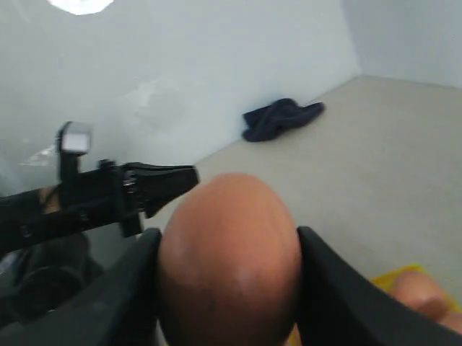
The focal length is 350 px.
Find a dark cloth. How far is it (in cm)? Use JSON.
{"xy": [281, 119], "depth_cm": 84.2}
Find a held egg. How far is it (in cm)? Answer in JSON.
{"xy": [229, 274], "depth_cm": 8.5}
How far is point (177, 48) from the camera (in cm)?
78.6
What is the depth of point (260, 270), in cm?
8.7
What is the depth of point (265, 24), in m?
0.824
